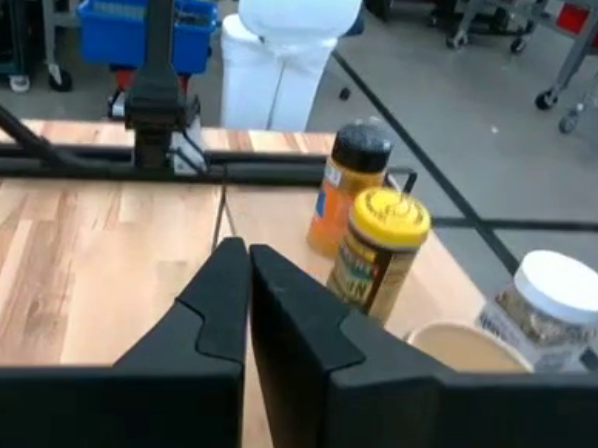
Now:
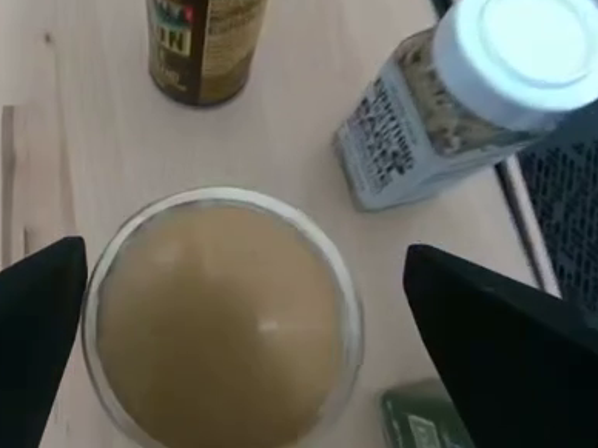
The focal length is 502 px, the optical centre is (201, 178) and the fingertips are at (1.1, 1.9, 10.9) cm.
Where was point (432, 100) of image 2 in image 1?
[522, 316]
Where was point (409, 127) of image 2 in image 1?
[511, 334]
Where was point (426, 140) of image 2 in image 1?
[525, 339]
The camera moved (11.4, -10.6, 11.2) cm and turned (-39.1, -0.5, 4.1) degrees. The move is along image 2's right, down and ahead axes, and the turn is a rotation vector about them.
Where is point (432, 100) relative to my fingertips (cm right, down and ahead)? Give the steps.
Same point in image 1: (522, 316)
Lens distortion: small
Without the rotation = (522, 316) rotated by (39.1, 0.5, -4.1) degrees = (548, -70)
Shift in y = -70 - 100 = -170 px
Pixels from centre = -70 - 178 = -248 px
Depth = (focal length · move down - pixels from centre · move ahead) / shift = (502 · (-10.6) - (-248) · 11.2) / (-170) = (-5321.2 - (-2777.6)) / (-170) = -2543.6 / (-170) = 15.0 cm
Right of the camera = (x - centre x) · depth / focal length = (432 - 201) · 15.0 / 502 = 6.9 cm
Down from the camera = (y - centre y) · depth / focal length = (100 - 178) · 15.0 / 502 = -2.3 cm
From the fingertips = (right, down, depth) - fingertips = (6.9, -2.3, 15.0) - (1.1, 1.9, 10.9) = (5.8, -4.2, 4.1) cm
Between the fingers? no
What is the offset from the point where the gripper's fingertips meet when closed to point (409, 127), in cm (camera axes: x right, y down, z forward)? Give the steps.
Same point in image 1: (511, 334)
Lens distortion: small
Without the rotation = (511, 334) rotated by (39.1, 0.5, -4.1) degrees = (529, -48)
Shift in y = -48 - 127 = -175 px
Pixels from centre = -48 - 178 = -226 px
Depth = (focal length · move down - pixels from centre · move ahead) / shift = (502 · (-10.6) - (-226) · 11.2) / (-175) = (-5321.2 - (-2531.2)) / (-175) = -2790 / (-175) = 15.9 cm
Right of the camera = (x - centre x) · depth / focal length = (409 - 201) · 15.9 / 502 = 6.6 cm
Down from the camera = (y - centre y) · depth / focal length = (127 - 178) · 15.9 / 502 = -1.6 cm
From the fingertips = (right, down, depth) - fingertips = (6.6, -1.6, 15.9) - (1.1, 1.9, 10.9) = (5.5, -3.5, 5.0) cm
Between the fingers? no
